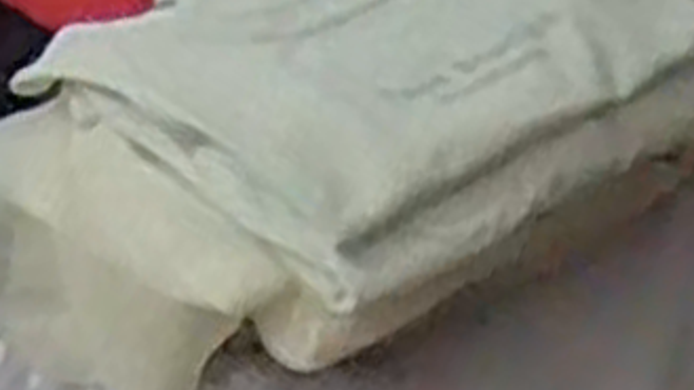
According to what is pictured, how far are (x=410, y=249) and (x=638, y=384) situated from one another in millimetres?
158

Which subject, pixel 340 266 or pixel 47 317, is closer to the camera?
pixel 340 266

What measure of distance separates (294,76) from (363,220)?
9.2 centimetres

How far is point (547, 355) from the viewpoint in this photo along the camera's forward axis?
2.527 feet

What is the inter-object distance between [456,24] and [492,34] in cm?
1.8

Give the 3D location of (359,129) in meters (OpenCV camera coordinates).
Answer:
(0.006, -0.029, 0.718)

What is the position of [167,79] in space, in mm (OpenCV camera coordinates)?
(-82, -53, 742)

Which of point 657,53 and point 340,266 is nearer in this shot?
point 340,266

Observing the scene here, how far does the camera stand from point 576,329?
0.785 metres

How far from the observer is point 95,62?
0.769 m

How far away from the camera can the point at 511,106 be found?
74.6 cm

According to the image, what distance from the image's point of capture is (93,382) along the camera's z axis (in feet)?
2.438

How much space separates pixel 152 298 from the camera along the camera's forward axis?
73.5cm

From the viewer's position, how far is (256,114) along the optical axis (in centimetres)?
71.8

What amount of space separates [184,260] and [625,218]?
0.765 ft

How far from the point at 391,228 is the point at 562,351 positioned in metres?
0.131

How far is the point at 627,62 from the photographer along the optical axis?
78.1 cm

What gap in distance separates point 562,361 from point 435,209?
0.385ft

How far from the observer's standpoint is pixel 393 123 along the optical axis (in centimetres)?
72.7

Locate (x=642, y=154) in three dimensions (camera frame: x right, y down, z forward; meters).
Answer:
(0.139, -0.019, 0.774)
